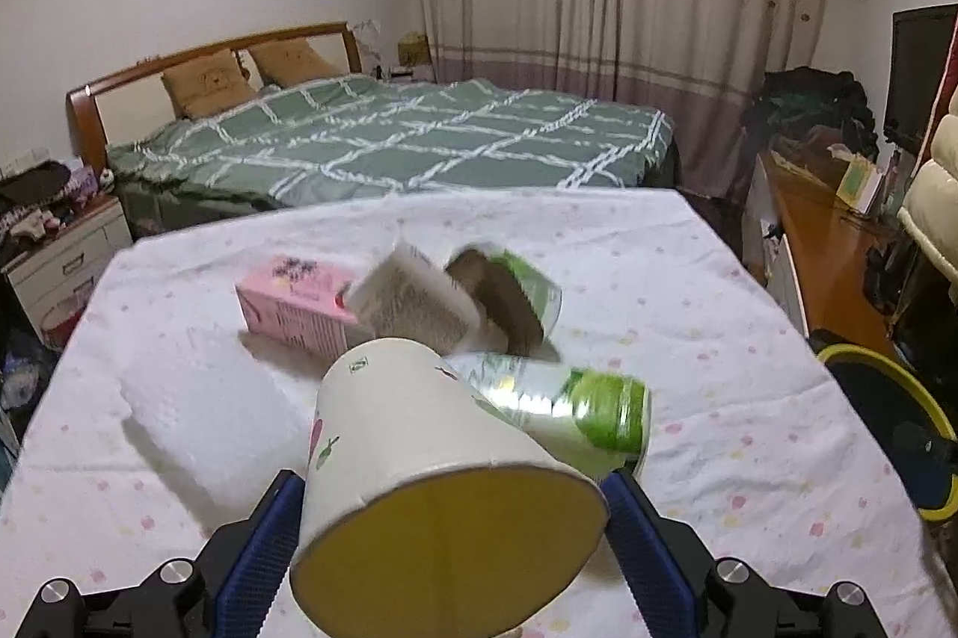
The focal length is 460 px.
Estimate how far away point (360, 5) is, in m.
2.448
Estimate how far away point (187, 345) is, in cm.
29.7
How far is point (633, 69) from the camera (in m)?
2.327
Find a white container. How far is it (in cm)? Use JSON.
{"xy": [591, 417], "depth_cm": 17.9}
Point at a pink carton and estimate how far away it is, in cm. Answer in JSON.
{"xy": [292, 296], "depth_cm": 28.2}
